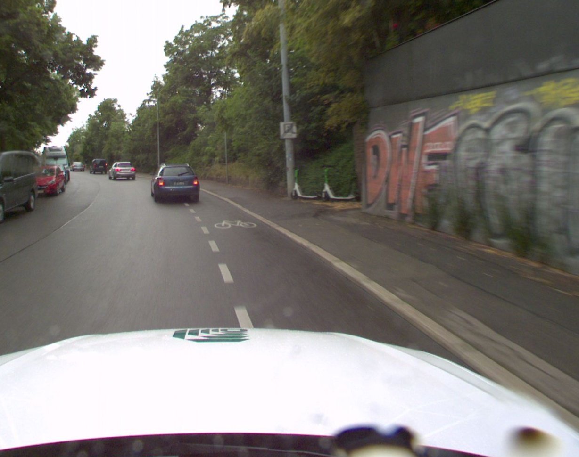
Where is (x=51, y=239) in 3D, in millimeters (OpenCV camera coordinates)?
(-4899, 254, 8782)

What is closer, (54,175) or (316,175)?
(316,175)

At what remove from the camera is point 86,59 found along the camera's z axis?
17396 millimetres

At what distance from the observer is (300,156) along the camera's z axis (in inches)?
765

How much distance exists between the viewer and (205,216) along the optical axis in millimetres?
12404

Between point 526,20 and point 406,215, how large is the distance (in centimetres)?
423

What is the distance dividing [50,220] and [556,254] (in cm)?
1125

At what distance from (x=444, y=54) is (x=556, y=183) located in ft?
10.5

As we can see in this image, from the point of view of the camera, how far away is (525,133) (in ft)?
22.0

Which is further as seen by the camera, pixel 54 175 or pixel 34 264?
pixel 54 175

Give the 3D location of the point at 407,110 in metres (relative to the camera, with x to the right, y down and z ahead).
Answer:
(2.33, -2.44, 9.79)

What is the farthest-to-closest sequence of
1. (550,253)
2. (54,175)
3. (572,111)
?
(54,175) > (550,253) > (572,111)

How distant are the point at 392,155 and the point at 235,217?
423 cm

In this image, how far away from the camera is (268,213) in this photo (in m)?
12.7

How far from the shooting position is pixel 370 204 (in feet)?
37.5

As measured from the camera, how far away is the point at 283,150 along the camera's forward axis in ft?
55.6

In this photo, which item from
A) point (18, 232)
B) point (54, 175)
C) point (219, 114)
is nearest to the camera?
point (18, 232)

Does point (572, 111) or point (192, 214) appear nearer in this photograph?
point (572, 111)

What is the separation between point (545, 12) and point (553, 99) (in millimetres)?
1100

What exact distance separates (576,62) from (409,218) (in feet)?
13.8

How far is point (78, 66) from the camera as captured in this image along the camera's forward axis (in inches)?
687

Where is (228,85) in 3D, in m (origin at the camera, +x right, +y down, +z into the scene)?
(-5.54, -12.45, 38.87)

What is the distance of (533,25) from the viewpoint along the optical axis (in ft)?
20.8
